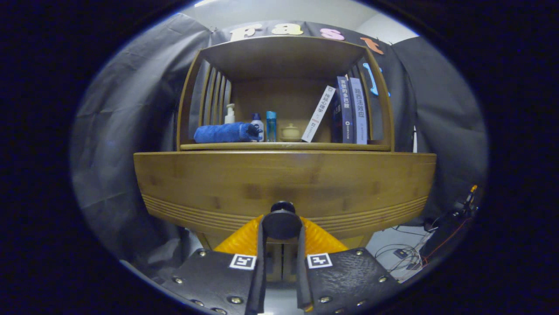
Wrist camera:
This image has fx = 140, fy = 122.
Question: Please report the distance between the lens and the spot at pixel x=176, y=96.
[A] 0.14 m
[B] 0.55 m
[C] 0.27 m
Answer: [B] 0.55 m

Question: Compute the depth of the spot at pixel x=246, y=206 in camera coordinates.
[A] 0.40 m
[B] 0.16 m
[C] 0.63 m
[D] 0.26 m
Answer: [B] 0.16 m

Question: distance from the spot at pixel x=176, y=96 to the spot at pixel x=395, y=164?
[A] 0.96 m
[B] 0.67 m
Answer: [A] 0.96 m

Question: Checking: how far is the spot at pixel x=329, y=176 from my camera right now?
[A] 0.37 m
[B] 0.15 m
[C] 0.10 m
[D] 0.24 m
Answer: [B] 0.15 m

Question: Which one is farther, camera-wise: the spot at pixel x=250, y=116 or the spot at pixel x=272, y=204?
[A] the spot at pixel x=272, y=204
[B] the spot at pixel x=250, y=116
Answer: [B] the spot at pixel x=250, y=116

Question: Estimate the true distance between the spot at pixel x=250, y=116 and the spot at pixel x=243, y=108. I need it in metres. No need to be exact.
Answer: 0.06 m

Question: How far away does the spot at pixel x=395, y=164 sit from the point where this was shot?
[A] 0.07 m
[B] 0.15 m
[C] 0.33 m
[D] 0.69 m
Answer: [B] 0.15 m

